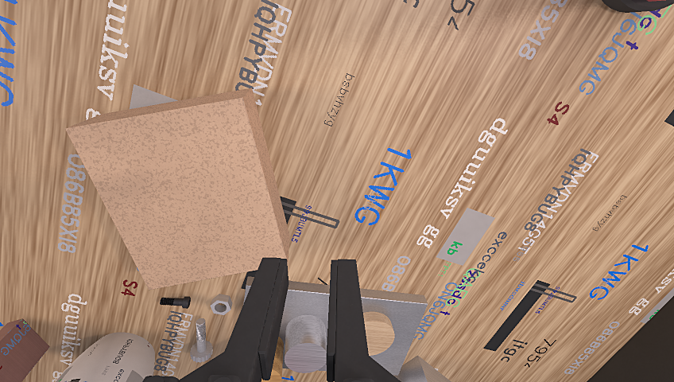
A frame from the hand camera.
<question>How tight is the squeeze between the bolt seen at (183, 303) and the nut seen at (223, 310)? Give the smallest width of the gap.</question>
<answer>around 2 centimetres</answer>
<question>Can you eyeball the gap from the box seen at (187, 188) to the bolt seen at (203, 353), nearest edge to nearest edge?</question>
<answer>around 8 centimetres</answer>
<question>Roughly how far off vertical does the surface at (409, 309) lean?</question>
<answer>around 90 degrees</answer>
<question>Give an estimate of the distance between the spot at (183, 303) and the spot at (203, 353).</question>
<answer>around 7 centimetres</answer>
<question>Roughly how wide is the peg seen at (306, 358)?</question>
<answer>around 4 centimetres</answer>
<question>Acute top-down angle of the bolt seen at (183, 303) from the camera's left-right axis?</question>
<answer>around 9 degrees</answer>
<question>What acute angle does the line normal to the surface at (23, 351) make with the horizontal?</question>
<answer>around 0 degrees</answer>
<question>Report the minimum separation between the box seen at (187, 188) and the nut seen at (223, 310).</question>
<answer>around 6 centimetres</answer>
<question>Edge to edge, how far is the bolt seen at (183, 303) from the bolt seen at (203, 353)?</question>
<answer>around 2 centimetres</answer>
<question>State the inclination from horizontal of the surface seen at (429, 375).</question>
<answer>around 89 degrees</answer>
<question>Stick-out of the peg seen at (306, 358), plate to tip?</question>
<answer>around 4 centimetres</answer>
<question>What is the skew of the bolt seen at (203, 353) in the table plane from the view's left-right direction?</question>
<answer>around 82 degrees</answer>
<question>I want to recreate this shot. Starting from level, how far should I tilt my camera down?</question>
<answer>around 64 degrees</answer>
